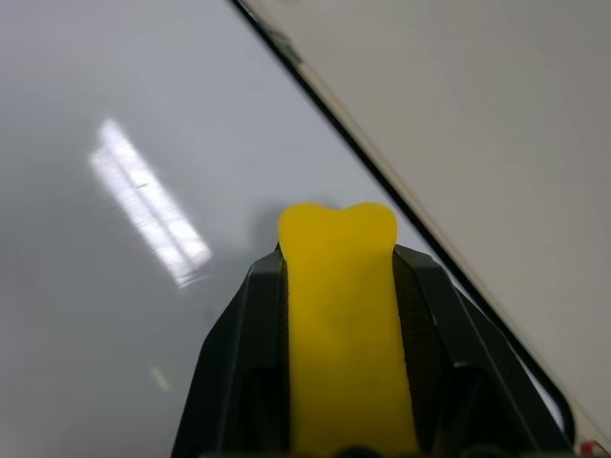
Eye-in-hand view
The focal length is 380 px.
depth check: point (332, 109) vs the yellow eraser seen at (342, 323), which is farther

point (332, 109)

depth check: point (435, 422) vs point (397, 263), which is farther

point (397, 263)

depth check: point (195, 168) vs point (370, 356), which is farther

point (195, 168)

